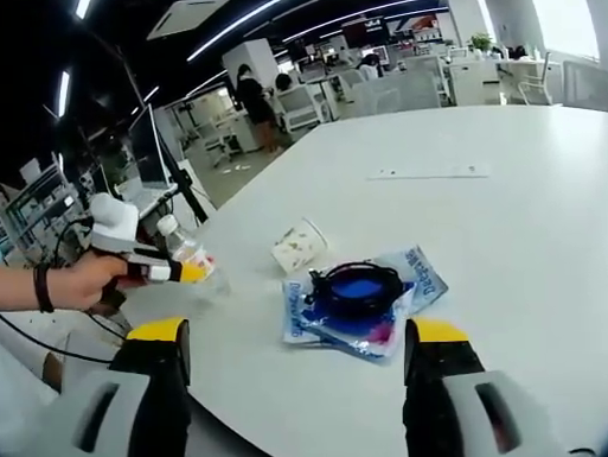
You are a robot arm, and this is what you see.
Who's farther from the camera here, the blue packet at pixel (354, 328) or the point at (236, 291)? The point at (236, 291).
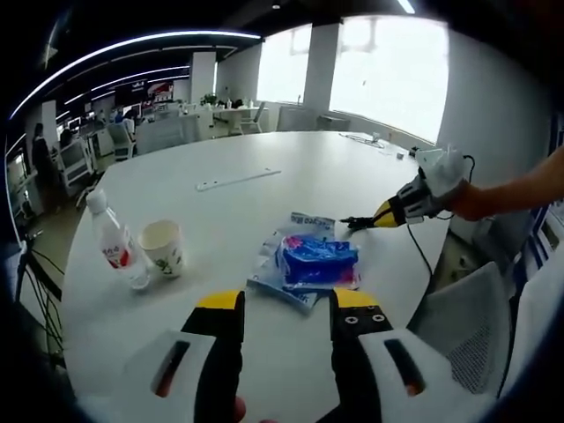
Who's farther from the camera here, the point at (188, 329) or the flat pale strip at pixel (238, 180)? The flat pale strip at pixel (238, 180).
